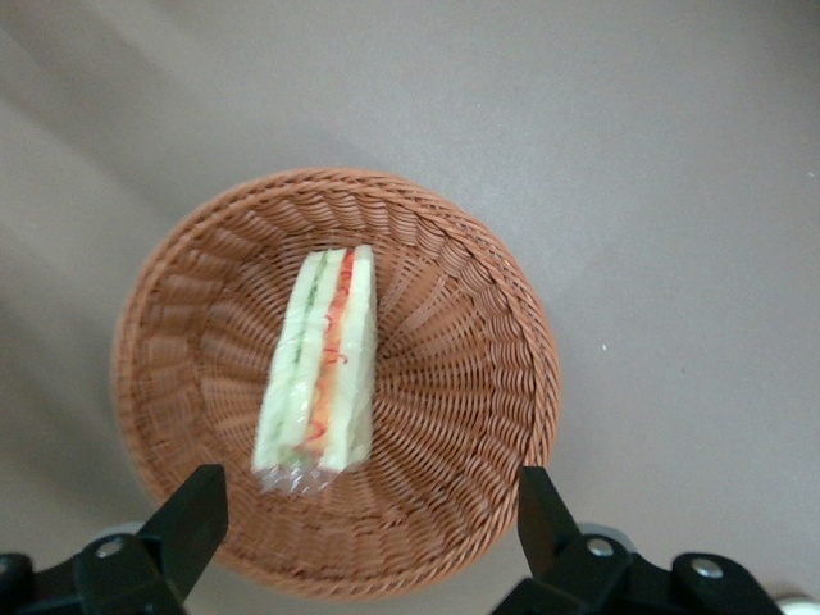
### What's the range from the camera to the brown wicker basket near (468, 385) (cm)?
Roughly 35.9 centimetres

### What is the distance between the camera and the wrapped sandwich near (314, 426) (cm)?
Roughly 25.6 centimetres

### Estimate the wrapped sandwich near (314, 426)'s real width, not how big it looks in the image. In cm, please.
Roughly 5.9 centimetres

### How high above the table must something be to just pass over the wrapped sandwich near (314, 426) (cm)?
Roughly 13.0 centimetres

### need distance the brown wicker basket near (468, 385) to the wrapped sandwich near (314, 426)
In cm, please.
Roughly 13.8 centimetres

